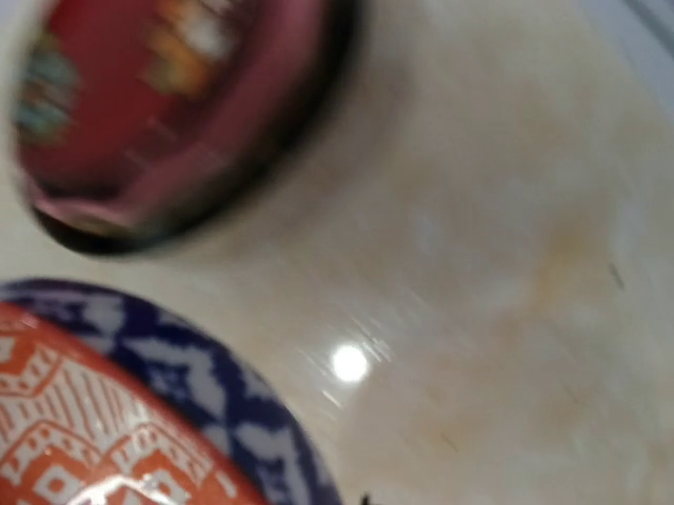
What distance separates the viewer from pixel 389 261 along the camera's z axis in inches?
8.87

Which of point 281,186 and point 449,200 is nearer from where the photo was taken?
point 449,200

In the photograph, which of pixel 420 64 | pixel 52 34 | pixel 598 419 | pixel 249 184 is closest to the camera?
pixel 598 419

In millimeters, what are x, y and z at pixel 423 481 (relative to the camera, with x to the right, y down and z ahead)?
(37, 91, 202)

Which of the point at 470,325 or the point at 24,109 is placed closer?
the point at 470,325

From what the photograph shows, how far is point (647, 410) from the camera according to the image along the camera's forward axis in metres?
0.176

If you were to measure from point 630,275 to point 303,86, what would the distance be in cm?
14.6

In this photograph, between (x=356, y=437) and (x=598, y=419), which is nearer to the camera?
(x=598, y=419)

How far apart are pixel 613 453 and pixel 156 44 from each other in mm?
250

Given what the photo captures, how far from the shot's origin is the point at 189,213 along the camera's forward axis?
0.713 ft

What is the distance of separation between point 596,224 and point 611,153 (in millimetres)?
30

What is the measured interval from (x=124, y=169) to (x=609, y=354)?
203mm

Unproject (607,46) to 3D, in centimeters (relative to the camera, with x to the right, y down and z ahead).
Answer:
(11.8, -8.9, 20.7)

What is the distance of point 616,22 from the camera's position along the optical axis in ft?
0.683

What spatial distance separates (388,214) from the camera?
0.753ft

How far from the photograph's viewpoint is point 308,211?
244mm

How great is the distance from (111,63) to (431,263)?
173 millimetres

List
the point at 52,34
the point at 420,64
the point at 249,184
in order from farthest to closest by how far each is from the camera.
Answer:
the point at 52,34, the point at 420,64, the point at 249,184

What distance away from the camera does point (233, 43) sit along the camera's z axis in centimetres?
19.7

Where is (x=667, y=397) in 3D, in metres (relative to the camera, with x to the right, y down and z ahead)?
(0.123, 0.053, 0.175)

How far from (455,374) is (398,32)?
15.9 cm

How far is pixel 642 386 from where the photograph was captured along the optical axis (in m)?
0.179

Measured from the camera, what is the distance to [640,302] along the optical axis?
185 millimetres
